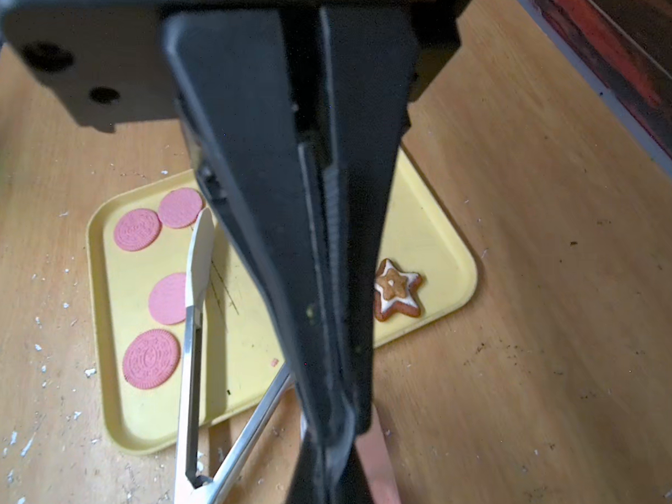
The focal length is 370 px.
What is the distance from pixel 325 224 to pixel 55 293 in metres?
0.353

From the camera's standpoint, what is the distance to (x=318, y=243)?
0.069m

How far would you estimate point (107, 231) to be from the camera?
1.125 ft

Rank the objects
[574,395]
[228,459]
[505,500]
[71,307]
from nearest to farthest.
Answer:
[228,459], [505,500], [574,395], [71,307]

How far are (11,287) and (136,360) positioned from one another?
148mm

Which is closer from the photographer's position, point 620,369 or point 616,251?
point 620,369

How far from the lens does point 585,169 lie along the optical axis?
1.219ft

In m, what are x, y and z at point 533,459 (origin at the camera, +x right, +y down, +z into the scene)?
(0.132, 0.130, 0.264)

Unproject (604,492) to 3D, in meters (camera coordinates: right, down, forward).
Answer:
(0.173, 0.144, 0.256)

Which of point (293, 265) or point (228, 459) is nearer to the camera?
point (293, 265)

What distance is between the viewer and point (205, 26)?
5.9cm

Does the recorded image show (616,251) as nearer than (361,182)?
No

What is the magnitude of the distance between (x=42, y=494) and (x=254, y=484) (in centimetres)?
14.7

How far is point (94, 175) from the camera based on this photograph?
377 mm

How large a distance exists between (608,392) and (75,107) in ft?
1.142

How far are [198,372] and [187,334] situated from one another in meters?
0.027

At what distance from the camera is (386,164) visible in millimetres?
72

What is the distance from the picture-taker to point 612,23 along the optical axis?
1.327 feet

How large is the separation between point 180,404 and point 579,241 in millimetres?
346

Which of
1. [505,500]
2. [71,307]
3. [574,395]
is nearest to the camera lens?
[505,500]

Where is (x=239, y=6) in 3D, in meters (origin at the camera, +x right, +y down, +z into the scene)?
(-0.017, -0.040, 0.062)

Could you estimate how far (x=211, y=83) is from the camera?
6.1 cm

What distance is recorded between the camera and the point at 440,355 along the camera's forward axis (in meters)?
0.295
